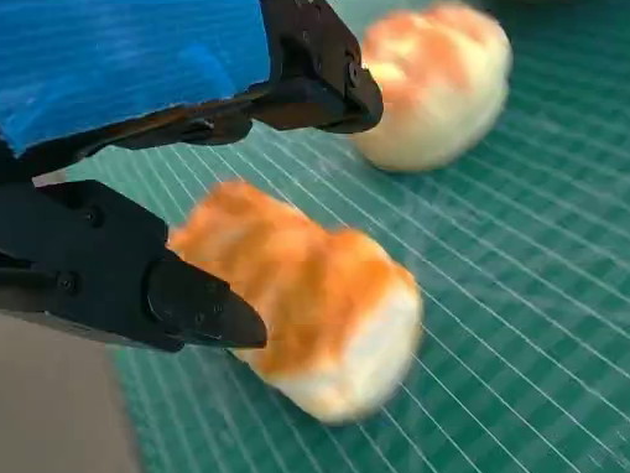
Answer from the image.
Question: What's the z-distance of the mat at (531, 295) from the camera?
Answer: 16.7 cm

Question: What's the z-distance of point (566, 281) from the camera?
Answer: 16.5 cm

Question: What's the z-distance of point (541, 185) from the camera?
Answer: 19.1 cm

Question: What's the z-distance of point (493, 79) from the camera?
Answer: 20.2 cm

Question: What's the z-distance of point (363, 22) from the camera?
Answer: 33.0 cm

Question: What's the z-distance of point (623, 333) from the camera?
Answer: 14.9 cm

